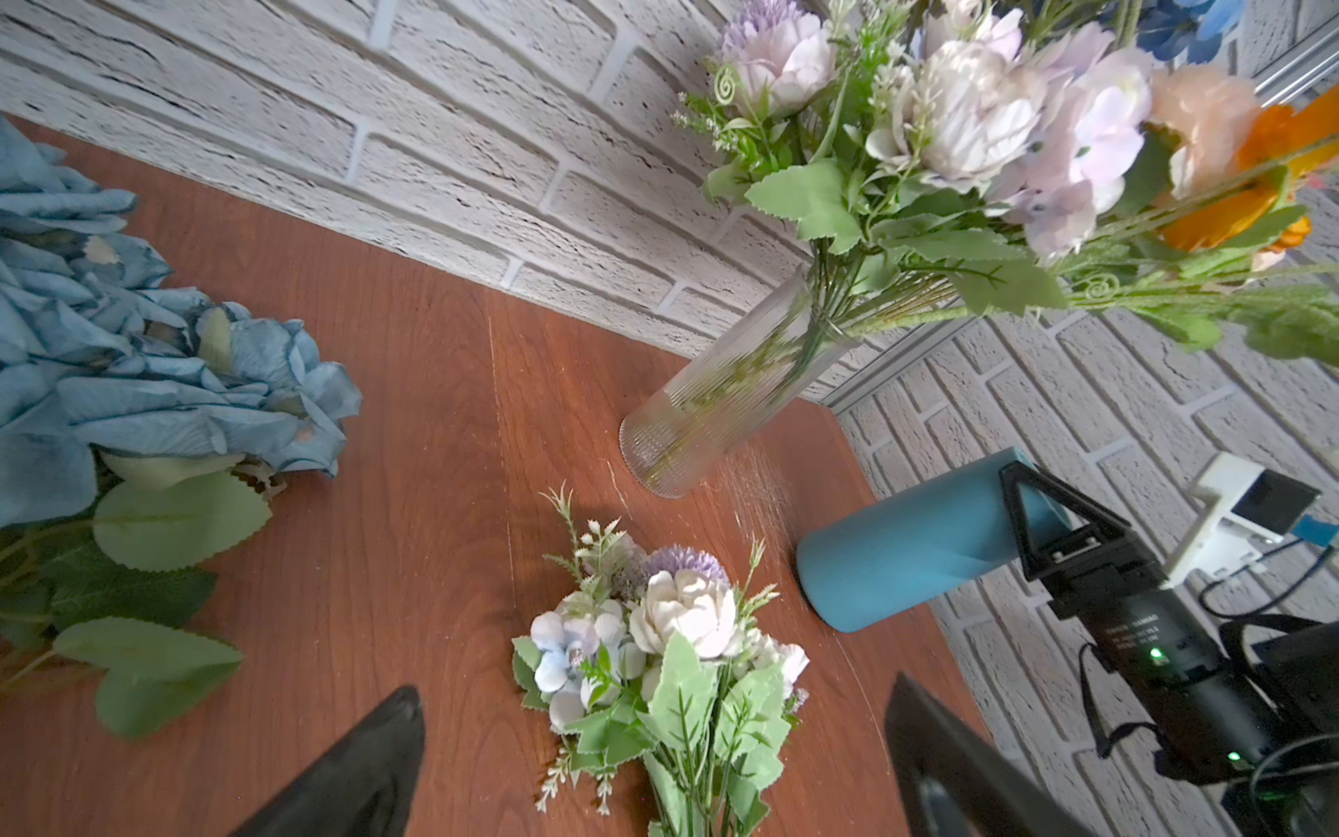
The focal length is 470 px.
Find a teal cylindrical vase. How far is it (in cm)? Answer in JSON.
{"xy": [932, 536], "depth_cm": 39.5}
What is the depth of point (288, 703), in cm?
20.6
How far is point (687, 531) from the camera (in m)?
0.419
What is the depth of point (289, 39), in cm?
28.1
